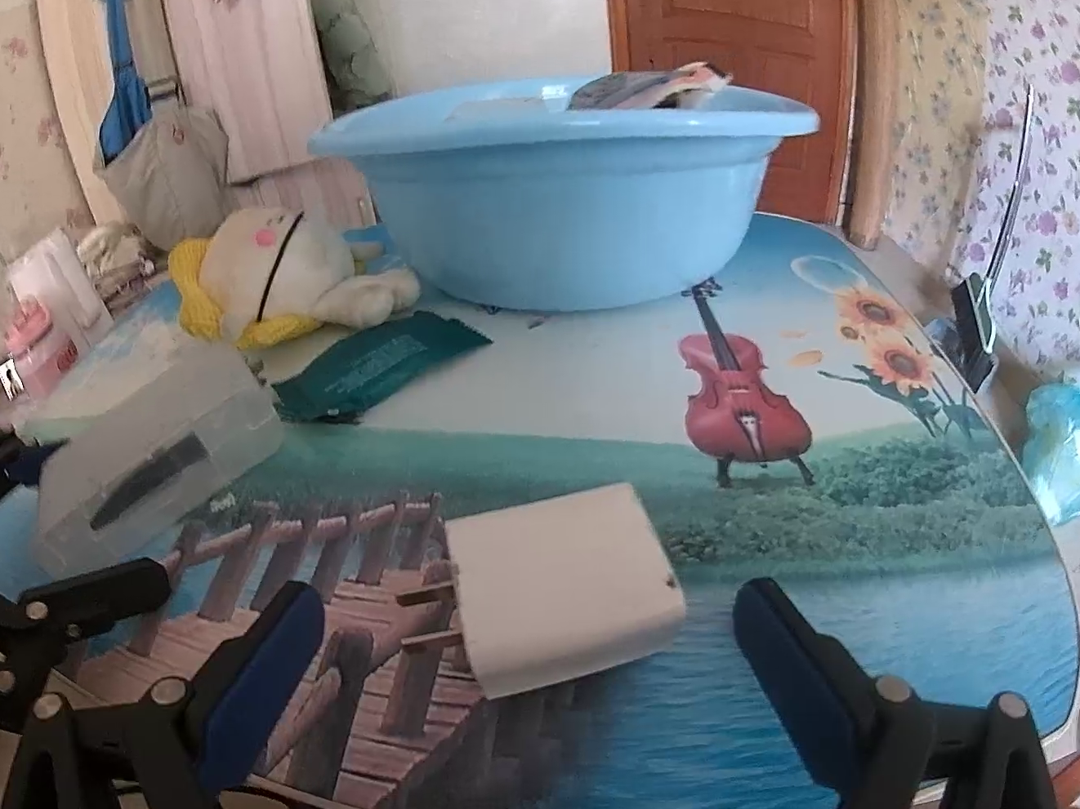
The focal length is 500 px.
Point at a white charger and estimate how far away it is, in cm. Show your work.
Location: (567, 589)
Opposite edges: (455, 613), (672, 566)
Size in the image = sqrt((672 - 455)^2 + (613 - 566)^2) = 222 px
Real size: about 4.5 cm
Distance from the camera = focal length * real size / size in the image = 500 * 4.5 / 222 = 10.1 cm
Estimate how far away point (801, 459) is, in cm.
14.6
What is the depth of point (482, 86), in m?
0.292
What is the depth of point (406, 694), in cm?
10.6
